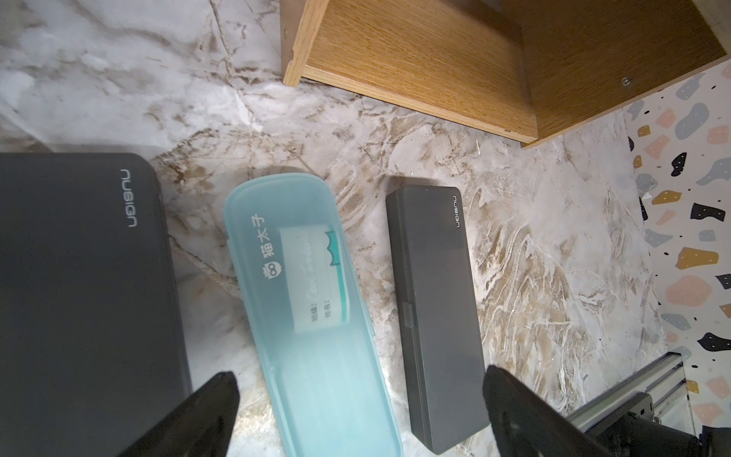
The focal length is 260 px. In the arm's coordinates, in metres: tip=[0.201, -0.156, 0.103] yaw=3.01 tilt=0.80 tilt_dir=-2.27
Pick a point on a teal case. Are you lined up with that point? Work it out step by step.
Teal case: at (293, 264)
Going straight down, the gripper lands at: (302, 344)
Error right in the image ≈ -0.008 m
Error up in the image ≈ 0.046 m
Image right, in the arm's axes = (cos(yaw), sin(yaw)) = (cos(3.01), sin(3.01)) = (-0.991, 0.131)
Image up, in the arm's axes = (-sin(yaw), cos(yaw)) = (-0.131, -0.991)
Move = error right × image right + error up × image up = -0.008 × (-0.991, 0.131) + 0.046 × (-0.131, -0.991) = (0.002, -0.047) m
Goal = tip + move = (0.201, -0.156) + (0.002, -0.047) = (0.203, -0.203) m
Distance to move = √(0.002² + (-0.047)²) = 0.047 m
Lined up (within 0.02 m)? 0.047 ≥ 0.02, so no
